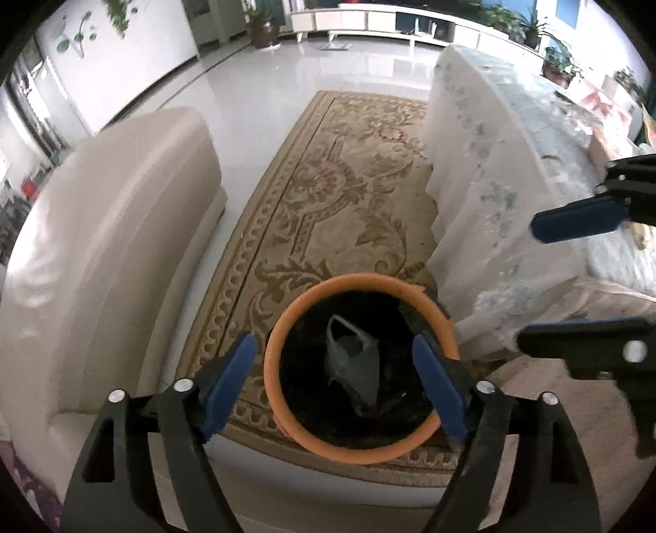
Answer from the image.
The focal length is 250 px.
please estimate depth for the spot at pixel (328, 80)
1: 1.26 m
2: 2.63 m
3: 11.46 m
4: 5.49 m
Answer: 1: 1.26 m
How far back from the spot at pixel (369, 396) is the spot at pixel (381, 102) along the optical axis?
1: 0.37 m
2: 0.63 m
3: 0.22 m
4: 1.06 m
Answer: 2: 0.63 m
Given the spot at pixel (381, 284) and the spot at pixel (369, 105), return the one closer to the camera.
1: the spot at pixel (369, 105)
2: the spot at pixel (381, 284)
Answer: 2: the spot at pixel (381, 284)
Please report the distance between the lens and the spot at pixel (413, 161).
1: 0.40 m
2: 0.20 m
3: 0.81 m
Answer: 3: 0.81 m
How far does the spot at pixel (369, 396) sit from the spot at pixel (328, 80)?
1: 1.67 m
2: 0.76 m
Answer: 1: 1.67 m
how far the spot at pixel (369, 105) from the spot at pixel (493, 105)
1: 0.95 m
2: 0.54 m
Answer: 1: 0.95 m
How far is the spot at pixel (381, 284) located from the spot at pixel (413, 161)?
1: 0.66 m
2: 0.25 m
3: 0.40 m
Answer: 1: 0.66 m
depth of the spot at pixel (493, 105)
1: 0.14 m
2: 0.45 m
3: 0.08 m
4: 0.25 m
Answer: 4: 0.25 m
